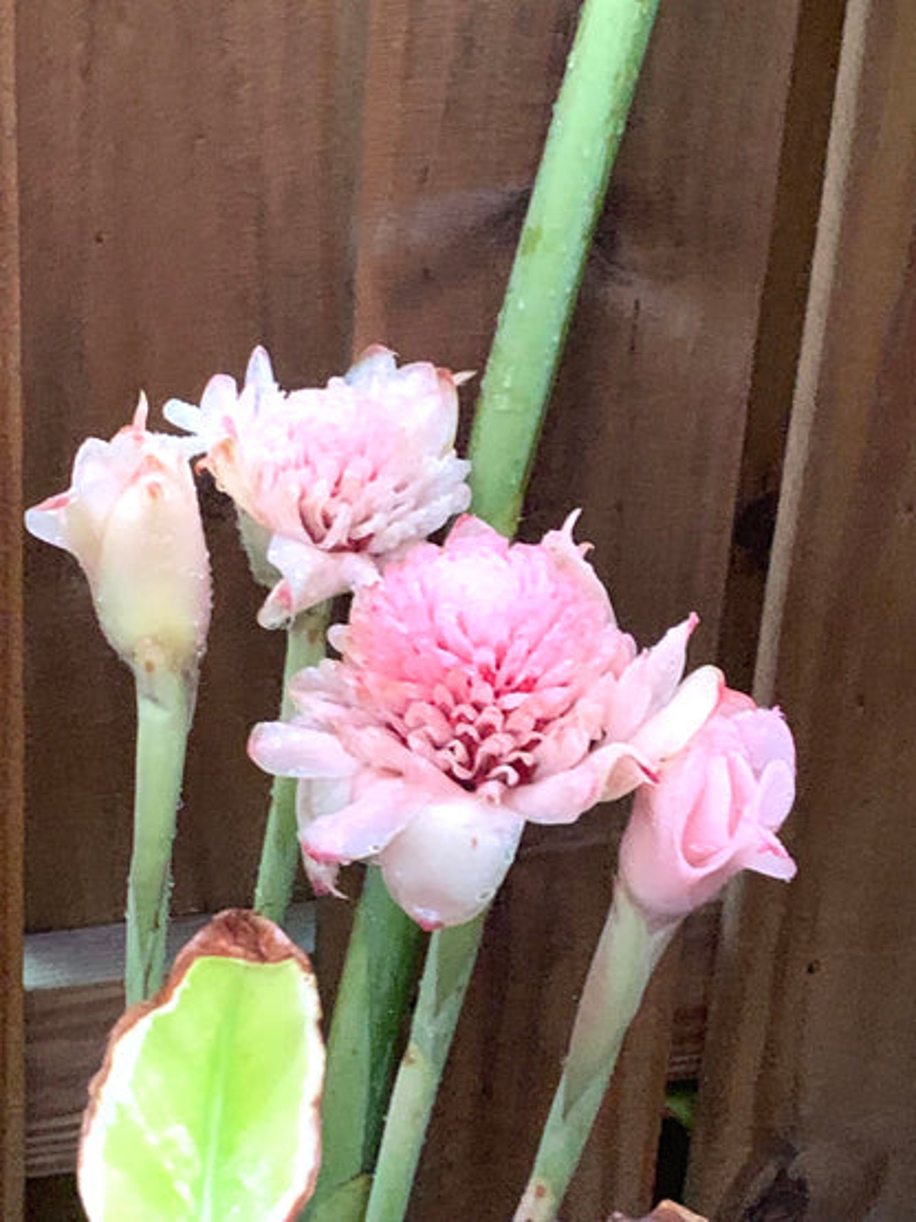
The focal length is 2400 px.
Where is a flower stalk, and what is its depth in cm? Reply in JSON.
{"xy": [157, 813], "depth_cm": 45.9}
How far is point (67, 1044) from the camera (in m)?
0.637
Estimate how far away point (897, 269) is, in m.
0.615
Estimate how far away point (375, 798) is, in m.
0.409
